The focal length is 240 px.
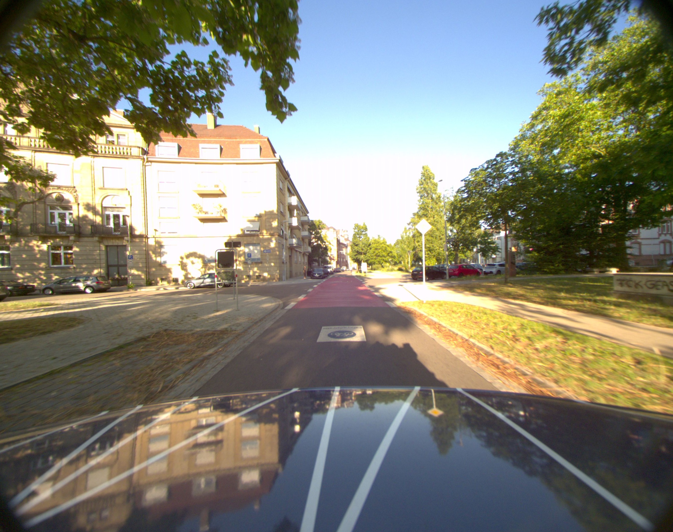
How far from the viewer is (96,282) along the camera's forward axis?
20.6 m

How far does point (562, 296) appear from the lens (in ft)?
27.8

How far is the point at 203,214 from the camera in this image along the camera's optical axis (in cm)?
2569

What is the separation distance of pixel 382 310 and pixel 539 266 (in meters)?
18.3

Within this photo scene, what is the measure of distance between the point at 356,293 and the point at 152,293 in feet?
54.2

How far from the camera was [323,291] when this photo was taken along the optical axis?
622 inches

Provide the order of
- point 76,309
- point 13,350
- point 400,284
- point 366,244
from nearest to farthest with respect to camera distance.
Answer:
point 13,350 < point 76,309 < point 400,284 < point 366,244

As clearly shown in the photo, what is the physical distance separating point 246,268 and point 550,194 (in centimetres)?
2633

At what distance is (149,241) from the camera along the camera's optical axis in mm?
25836

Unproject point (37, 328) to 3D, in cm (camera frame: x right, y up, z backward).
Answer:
(-810, -162, -637)

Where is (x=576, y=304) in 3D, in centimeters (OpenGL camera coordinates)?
(716, -108, -710)

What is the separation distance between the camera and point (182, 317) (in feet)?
26.1

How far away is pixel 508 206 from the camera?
438 inches

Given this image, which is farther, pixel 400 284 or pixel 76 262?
pixel 76 262

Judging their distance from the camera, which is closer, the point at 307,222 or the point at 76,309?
the point at 76,309

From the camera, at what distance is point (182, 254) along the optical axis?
26.4 metres

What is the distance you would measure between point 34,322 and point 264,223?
2092 centimetres

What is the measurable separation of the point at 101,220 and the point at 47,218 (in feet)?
14.5

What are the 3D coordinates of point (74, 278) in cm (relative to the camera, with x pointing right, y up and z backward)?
(-2265, -81, -2034)

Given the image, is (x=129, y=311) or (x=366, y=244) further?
(x=366, y=244)

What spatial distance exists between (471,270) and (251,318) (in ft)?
79.4

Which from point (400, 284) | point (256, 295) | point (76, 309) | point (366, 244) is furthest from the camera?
point (366, 244)

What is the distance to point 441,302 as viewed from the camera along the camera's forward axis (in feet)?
30.1
